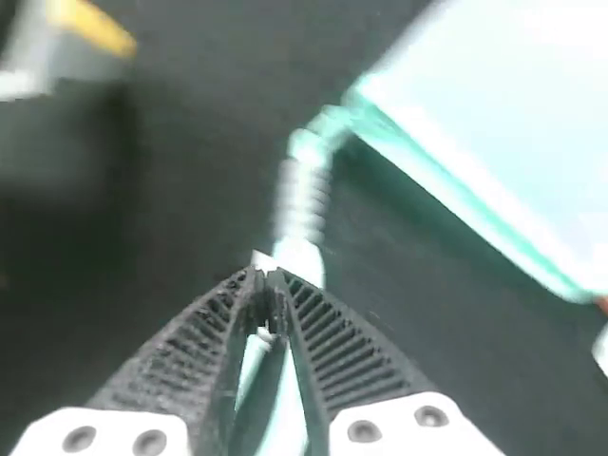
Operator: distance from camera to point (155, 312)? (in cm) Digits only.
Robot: 16.6
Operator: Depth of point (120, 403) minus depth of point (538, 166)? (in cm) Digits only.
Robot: -11.3
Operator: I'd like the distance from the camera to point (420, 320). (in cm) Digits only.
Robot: 16.9
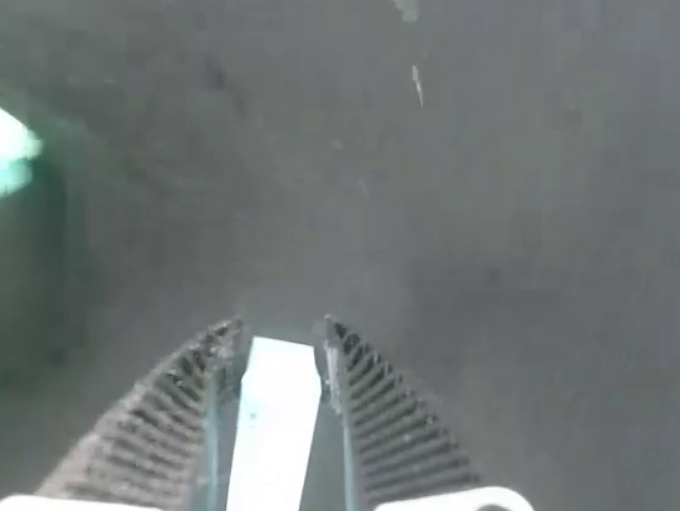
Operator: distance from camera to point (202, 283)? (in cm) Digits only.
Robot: 23.1
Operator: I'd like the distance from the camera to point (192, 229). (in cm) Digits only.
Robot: 22.9
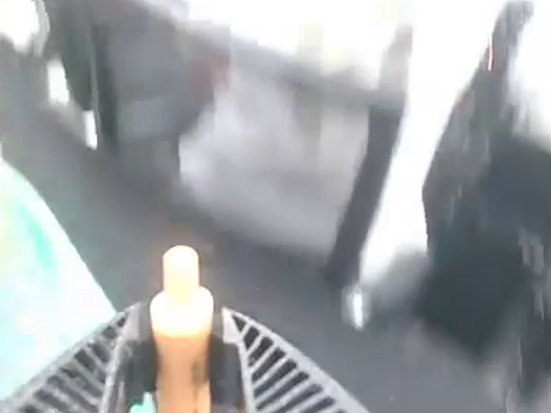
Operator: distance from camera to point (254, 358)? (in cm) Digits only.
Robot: 11.1
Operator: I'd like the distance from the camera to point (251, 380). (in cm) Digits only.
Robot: 10.4
